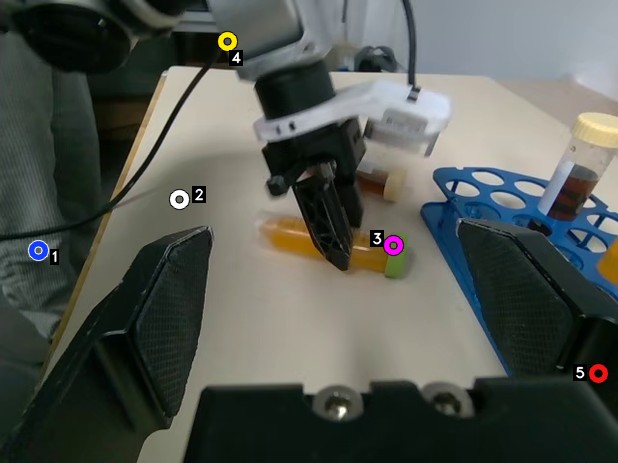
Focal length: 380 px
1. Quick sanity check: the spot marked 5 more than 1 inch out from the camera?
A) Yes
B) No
A
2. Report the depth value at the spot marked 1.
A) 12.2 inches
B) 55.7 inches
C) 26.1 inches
C
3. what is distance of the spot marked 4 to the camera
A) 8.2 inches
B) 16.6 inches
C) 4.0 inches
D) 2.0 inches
A
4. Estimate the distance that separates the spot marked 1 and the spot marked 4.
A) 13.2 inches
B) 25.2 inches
B
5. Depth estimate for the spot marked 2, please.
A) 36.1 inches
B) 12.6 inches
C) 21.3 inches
B
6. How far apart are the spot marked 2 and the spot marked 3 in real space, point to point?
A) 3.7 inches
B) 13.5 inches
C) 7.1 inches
C
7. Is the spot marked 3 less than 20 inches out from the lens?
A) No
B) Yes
B
